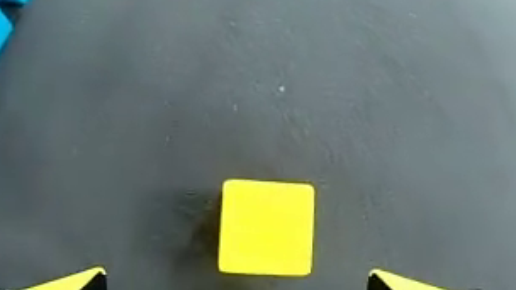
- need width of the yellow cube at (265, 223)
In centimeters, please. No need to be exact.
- approximately 3 centimeters
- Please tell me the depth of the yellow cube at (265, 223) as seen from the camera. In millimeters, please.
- approximately 111 millimeters
